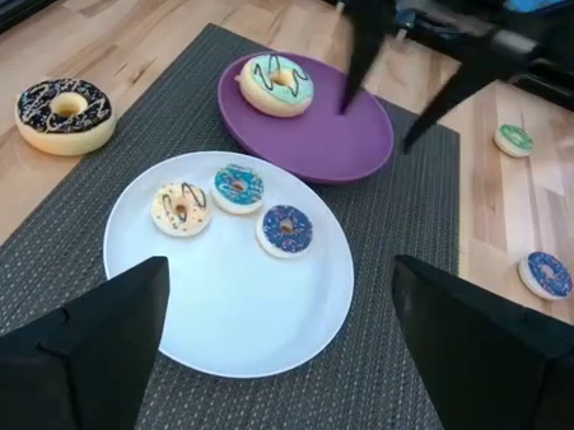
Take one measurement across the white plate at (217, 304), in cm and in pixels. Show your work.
Actual span ≈ 19.4 cm
Edge pixels: (158, 163), (305, 362)
Span in the image = √((305 − 158)² + (362 − 163)²) = 247 px
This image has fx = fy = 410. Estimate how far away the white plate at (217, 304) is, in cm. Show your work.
Distance from the camera = focal length × actual span ÷ span in the image = 410 × 19.4 ÷ 247 = 32.2 cm
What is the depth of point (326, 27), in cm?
61.7
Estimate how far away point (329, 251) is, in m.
0.35
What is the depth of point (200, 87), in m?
0.46
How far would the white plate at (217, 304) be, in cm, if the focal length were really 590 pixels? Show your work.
Distance from the camera = focal length × actual span ÷ span in the image = 590 × 19.4 ÷ 247 = 46.3 cm
